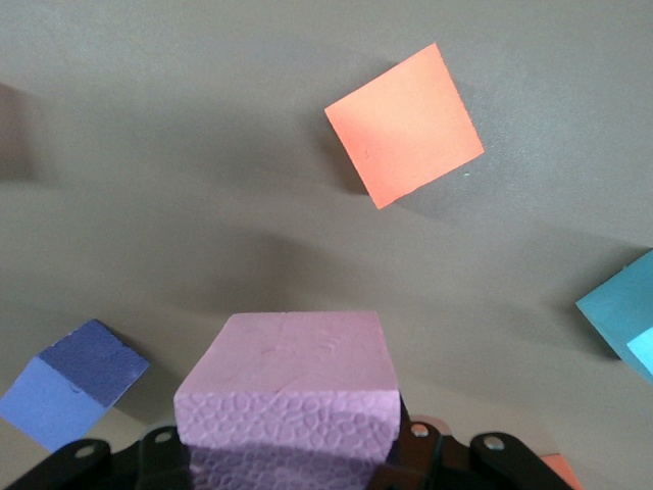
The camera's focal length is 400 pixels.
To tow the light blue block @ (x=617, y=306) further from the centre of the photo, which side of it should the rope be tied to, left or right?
right
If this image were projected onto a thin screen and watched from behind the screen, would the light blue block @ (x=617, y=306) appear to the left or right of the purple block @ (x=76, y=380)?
left
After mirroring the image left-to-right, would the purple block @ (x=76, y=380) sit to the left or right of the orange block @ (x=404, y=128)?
right
